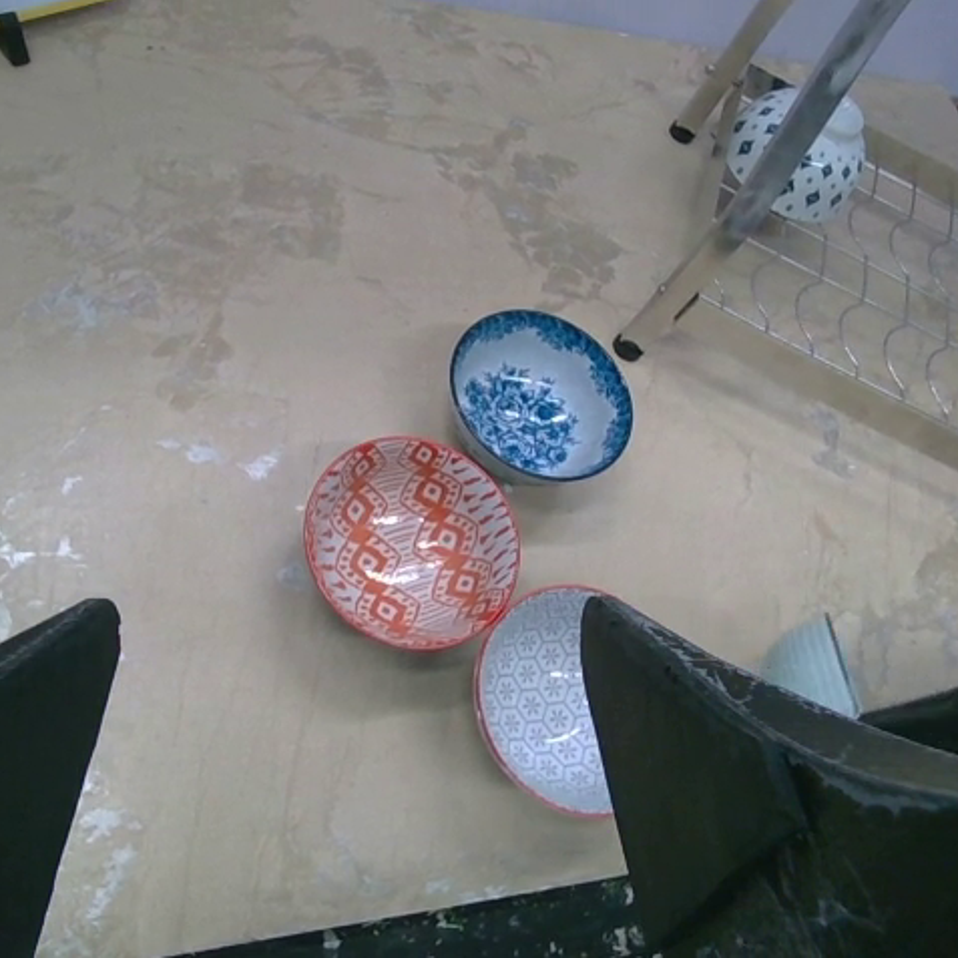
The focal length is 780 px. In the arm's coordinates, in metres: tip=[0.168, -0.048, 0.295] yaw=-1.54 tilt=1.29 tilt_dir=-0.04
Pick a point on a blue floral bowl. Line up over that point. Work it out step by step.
Blue floral bowl: at (539, 394)
Spot straight below the gripper: (240, 768)
Gap right in the picture: about 0.176 m
Gap up in the picture: about 0.238 m
Picture right, in the arm's axes = (cos(yaw), sin(yaw)) = (cos(-1.54), sin(-1.54)) = (0.031, -1.000)
Picture up, in the arm's axes = (-sin(yaw), cos(yaw)) = (1.000, 0.031)
Move = gap right * picture right + gap up * picture up = 0.176 * (0.031, -1.000) + 0.238 * (1.000, 0.031) = (0.243, -0.169) m
New position = tip + move = (0.168, -0.048) + (0.243, -0.169) = (0.411, -0.217) m
Length of the move = sqrt(0.243^2 + (-0.169)^2) = 0.296 m
Lined up before moving (within 0.02 m)? 0.296 >= 0.02, so no
